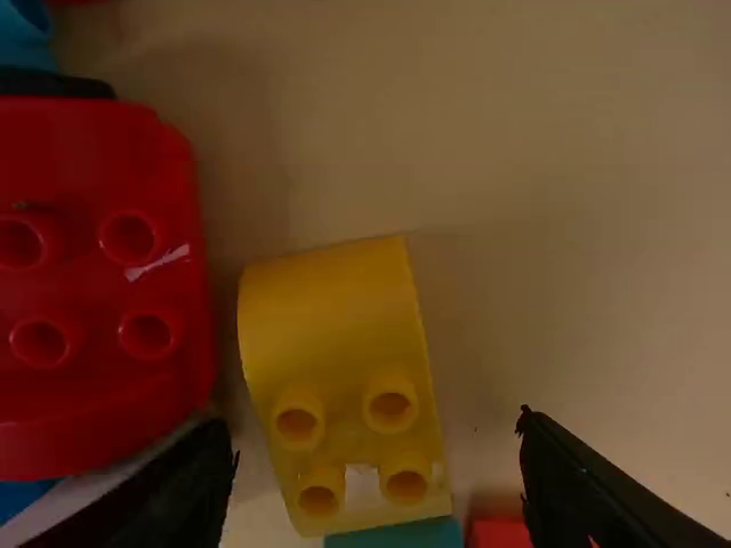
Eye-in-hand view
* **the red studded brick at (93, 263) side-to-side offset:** left 0.042m
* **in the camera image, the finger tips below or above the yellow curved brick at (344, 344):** below
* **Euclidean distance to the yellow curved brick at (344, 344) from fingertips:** 0.029m
